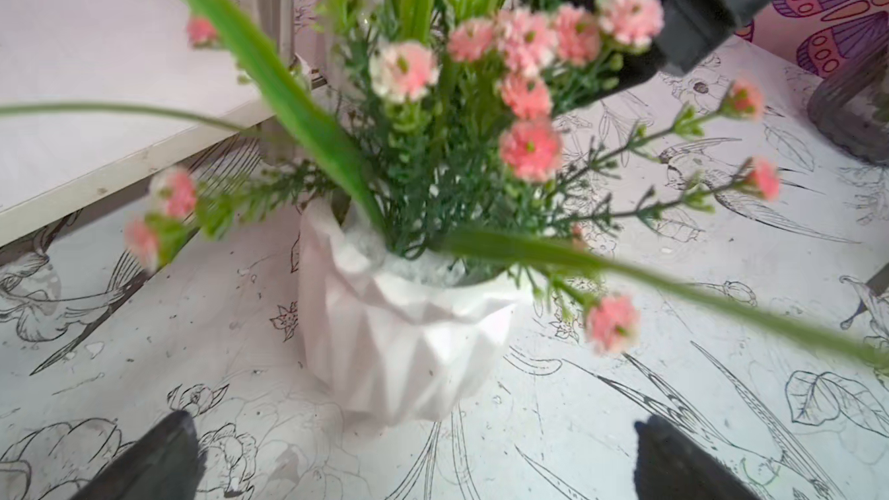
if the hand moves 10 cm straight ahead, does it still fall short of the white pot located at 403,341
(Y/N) N
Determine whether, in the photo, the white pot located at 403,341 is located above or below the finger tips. Above
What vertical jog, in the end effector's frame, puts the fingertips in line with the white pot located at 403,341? Down by 2.3 cm
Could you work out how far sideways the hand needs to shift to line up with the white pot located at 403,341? Left by 0.6 cm
